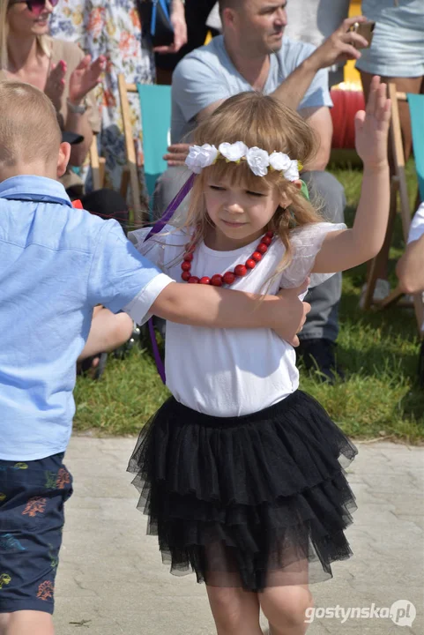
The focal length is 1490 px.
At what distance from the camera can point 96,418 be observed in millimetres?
6512

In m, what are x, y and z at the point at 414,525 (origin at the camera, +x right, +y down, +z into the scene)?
(0.73, 0.74, 5.35)

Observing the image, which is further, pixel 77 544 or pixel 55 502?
pixel 77 544

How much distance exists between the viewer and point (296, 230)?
3698 millimetres

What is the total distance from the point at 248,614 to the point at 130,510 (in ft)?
5.84

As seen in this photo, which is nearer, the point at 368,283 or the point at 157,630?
the point at 157,630

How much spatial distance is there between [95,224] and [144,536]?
2026 millimetres

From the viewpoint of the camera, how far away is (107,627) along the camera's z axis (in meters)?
4.29

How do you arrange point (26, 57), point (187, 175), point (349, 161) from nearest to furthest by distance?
point (187, 175)
point (26, 57)
point (349, 161)

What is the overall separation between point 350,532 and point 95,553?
94 cm

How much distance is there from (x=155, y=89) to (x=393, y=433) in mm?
3191

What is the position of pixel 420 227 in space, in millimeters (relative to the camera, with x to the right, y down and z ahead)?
(727, -313, 5206)

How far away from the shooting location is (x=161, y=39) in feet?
29.3

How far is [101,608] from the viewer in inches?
175

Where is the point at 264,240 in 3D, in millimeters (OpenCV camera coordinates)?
(129, -191, 3689)

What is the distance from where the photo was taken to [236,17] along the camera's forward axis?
7.43m

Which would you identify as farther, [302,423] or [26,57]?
[26,57]

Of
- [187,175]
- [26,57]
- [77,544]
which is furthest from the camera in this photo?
[26,57]

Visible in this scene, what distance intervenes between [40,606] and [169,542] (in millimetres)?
444

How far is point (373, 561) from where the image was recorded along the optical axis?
4953mm

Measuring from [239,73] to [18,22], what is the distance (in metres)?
1.15

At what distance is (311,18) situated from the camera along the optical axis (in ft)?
30.6

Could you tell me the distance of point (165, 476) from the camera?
3653 millimetres
